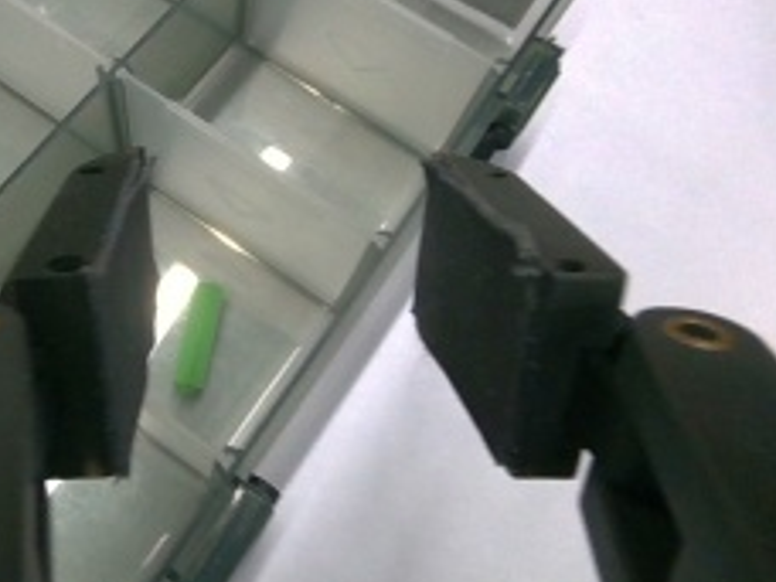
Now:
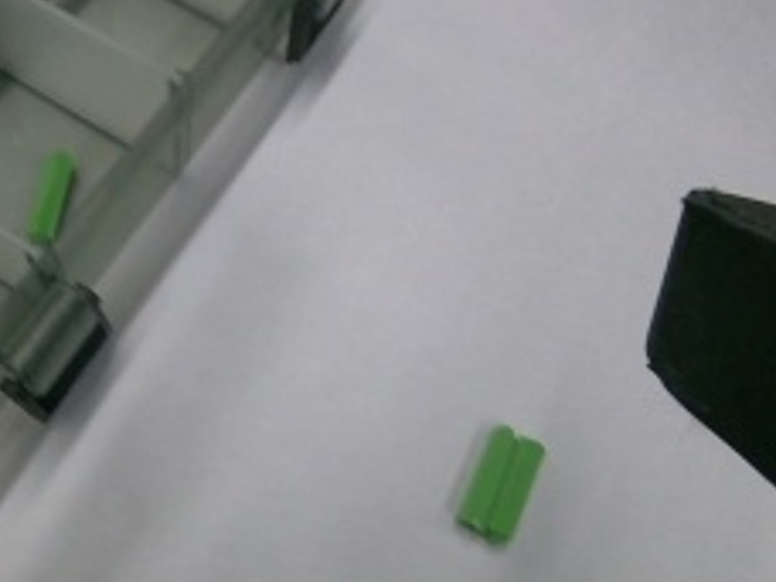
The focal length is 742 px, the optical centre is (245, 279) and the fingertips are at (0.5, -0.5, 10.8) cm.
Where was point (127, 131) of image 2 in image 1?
[306, 275]
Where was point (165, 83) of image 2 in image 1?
[363, 241]
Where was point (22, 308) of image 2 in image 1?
[203, 519]
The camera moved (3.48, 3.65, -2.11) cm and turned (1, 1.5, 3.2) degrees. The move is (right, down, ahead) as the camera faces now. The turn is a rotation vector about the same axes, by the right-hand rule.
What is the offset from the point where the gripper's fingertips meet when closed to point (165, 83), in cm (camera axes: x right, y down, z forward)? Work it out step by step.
In image 1: (363, 241)
Lens distortion: small
With the camera's turn undone = (363, 241) rotated by (-1, -1.5, -3.2) degrees = (341, 248)
Disparity in x = 341 - 165 = 176 px
Pixels from centre = 341 - 245 = 96 px
Depth = (focal length × move right - pixels from centre × move ahead) / disparity = (742 × 3.48 - 96 × (-2.11)) / 176 = (2582.16 - (-202.56)) / 176 = 2784.72 / 176 = 15.8 cm
Right of the camera = (x - centre x) × depth / focal length = (165 - 245) × 15.8 / 742 = -1.7 cm
Down from the camera = (y - centre y) × depth / focal length = (83 - 279) × 15.8 / 742 = -4.2 cm
Offset = (right, down, depth) - fingertips = (-1.7, -4.2, 15.8) - (0.5, -0.5, 10.8) = (-2.2, -3.7, 5.0) cm
Between the fingers? no
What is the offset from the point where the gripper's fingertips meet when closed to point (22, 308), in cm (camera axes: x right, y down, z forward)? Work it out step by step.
In image 1: (203, 519)
Lens distortion: small
With the camera's turn undone = (203, 519) rotated by (-1, -1.5, -3.2) degrees = (197, 536)
Disparity in y = 536 - 308 = 228 px
Pixels from centre = 536 - 279 = 257 px
Depth = (focal length × move down - pixels from centre × move ahead) / disparity = (742 × 3.65 - 257 × (-2.11)) / 228 = (2708.3 - (-542.27)) / 228 = 3250.57 / 228 = 14.3 cm
Right of the camera = (x - centre x) × depth / focal length = (22 - 245) × 14.3 / 742 = -4.3 cm
Down from the camera = (y - centre y) × depth / focal length = (308 - 279) × 14.3 / 742 = 0.6 cm
Offset = (right, down, depth) - fingertips = (-4.3, 0.6, 14.3) - (0.5, -0.5, 10.8) = (-4.8, 1.1, 3.5) cm
Between the fingers? no
